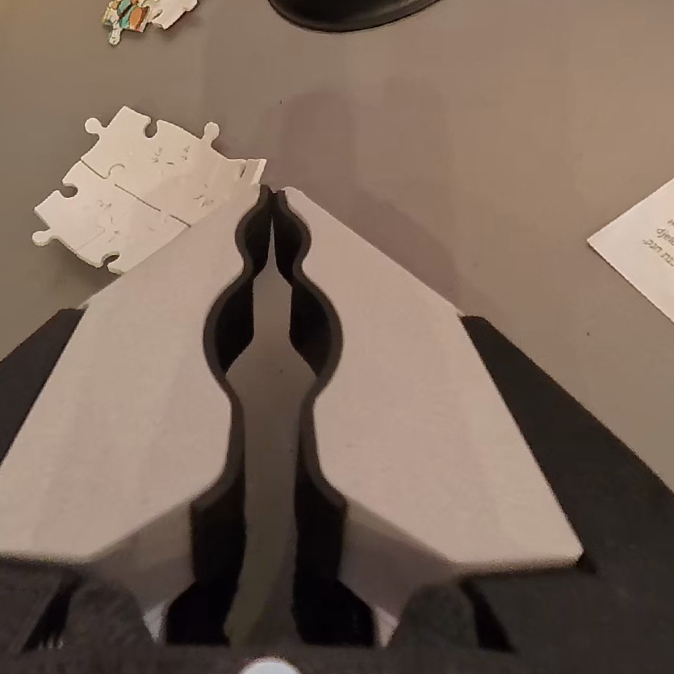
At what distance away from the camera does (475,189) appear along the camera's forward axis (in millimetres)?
171

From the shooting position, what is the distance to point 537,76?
0.175 metres

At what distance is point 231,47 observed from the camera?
0.220 m

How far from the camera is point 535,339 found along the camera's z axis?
15.5 centimetres
